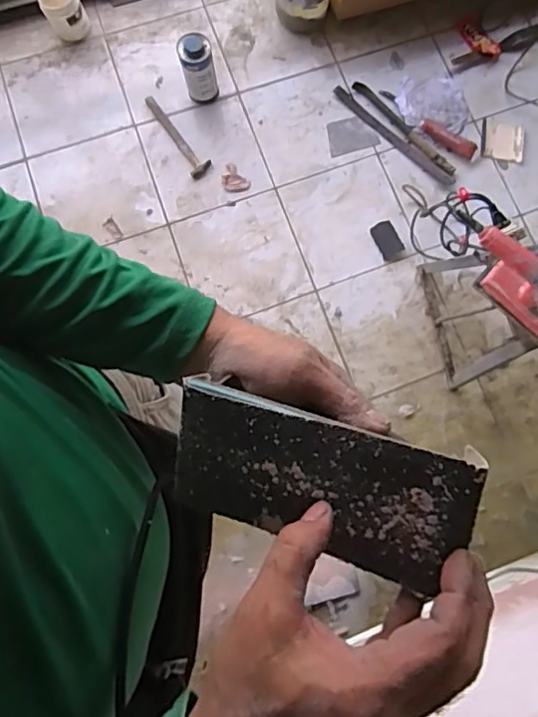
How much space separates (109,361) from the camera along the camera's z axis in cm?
39.8

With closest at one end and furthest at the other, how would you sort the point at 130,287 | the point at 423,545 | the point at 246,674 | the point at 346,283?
the point at 246,674 → the point at 423,545 → the point at 130,287 → the point at 346,283

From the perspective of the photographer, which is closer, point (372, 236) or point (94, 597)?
point (94, 597)

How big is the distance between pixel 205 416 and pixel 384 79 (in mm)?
1478

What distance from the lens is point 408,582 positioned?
13.75 inches

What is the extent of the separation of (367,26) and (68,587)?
1663 millimetres

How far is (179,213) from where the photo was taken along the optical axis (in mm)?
1501

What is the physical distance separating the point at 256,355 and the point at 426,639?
0.578ft

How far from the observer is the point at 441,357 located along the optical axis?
1452mm

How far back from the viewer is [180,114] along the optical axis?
1.530 meters

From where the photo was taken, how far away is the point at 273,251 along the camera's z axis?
58.41 inches

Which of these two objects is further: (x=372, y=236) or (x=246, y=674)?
(x=372, y=236)

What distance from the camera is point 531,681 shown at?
75.7 centimetres

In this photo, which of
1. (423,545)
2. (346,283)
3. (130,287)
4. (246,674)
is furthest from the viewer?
(346,283)

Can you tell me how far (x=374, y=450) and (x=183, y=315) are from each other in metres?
0.155

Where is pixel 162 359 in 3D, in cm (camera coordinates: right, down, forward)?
(-7.3, -0.3, 39.3)

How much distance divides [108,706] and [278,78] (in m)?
1.529

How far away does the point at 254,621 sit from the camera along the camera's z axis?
0.299 m

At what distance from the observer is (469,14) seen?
148.1 cm

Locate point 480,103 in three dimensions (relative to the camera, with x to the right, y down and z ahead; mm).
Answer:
(627, -756, 1497)

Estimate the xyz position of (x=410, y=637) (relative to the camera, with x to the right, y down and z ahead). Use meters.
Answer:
(0.069, 0.129, 0.292)

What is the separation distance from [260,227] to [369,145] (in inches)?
15.75
